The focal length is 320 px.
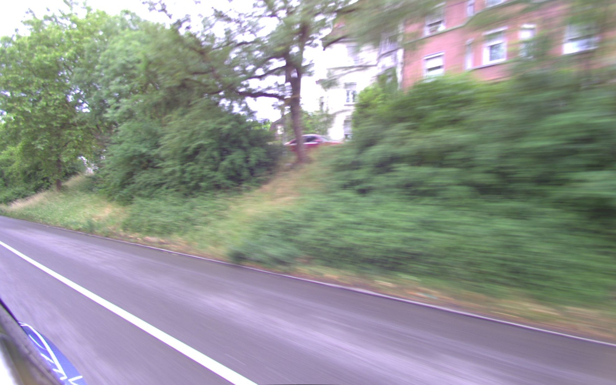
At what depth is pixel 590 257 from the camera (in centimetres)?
426

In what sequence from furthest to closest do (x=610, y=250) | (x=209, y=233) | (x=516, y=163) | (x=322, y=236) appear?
(x=209, y=233) > (x=322, y=236) > (x=516, y=163) > (x=610, y=250)

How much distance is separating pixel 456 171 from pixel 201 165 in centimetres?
869

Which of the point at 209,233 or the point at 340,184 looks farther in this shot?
the point at 209,233

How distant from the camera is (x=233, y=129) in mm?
12794

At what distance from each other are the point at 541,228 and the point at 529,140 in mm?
1508

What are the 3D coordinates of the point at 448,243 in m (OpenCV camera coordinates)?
(2.35, 0.82, 5.18)

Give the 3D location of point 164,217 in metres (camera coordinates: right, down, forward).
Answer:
(-5.20, 0.94, 11.98)

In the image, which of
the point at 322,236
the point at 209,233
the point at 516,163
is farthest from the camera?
the point at 209,233

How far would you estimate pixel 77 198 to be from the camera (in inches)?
935

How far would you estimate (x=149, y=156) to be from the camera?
51.5 feet

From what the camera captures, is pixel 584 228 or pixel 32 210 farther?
pixel 32 210

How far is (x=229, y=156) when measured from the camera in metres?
12.7

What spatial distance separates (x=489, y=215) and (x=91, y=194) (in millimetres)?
27463

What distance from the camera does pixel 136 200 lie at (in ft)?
49.6

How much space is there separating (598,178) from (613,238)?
875 mm

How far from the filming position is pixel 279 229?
26.8 feet

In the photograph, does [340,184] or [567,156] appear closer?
[567,156]

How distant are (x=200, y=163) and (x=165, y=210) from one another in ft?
7.20

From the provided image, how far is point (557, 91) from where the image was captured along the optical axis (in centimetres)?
469

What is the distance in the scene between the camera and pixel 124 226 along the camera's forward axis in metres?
13.3

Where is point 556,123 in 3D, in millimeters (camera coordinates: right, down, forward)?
(4276, -1114, 5405)

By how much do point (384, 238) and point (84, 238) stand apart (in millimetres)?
13626
